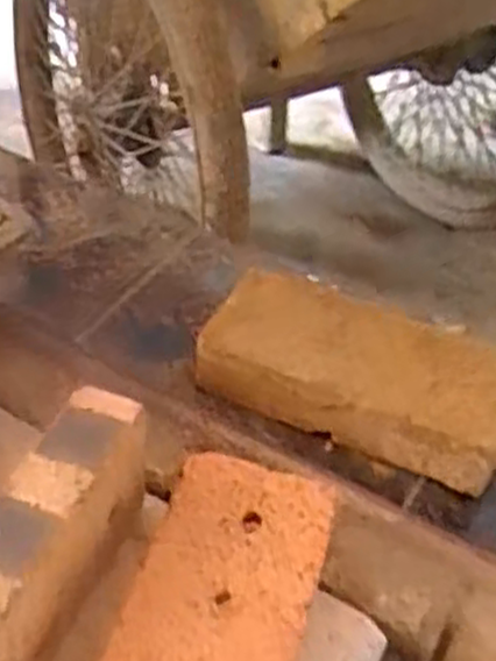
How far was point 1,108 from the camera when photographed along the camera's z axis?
1990mm

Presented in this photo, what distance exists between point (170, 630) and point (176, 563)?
0.177ft

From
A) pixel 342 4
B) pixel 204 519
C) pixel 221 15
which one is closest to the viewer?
pixel 204 519

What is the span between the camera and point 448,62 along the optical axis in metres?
1.77

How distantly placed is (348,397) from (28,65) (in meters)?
1.11

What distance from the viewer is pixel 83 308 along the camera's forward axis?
82.3cm

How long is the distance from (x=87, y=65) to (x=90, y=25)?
0.433ft

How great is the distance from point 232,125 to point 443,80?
0.79 m

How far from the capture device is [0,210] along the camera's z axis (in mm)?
713

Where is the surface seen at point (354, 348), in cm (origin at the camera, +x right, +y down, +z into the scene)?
(8.2, 1.5, 72.5)

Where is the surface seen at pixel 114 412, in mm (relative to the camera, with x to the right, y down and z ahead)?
(-88, 54, 594)

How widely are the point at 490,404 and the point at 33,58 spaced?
118.8 centimetres

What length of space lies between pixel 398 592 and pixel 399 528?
0.159 feet

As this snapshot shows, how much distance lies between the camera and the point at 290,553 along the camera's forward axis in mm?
592

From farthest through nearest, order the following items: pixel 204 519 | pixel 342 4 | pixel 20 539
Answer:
1. pixel 342 4
2. pixel 204 519
3. pixel 20 539

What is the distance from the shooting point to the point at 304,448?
2.344 feet

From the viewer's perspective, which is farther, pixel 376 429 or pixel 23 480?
pixel 376 429

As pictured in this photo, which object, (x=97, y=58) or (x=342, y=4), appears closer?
(x=342, y=4)

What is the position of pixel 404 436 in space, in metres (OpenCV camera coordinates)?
(0.113, 0.079, 0.676)

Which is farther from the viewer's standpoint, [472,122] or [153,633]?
[472,122]

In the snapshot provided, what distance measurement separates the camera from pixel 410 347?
719mm

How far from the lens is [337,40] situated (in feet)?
3.96

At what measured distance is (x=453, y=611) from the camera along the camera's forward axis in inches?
25.20
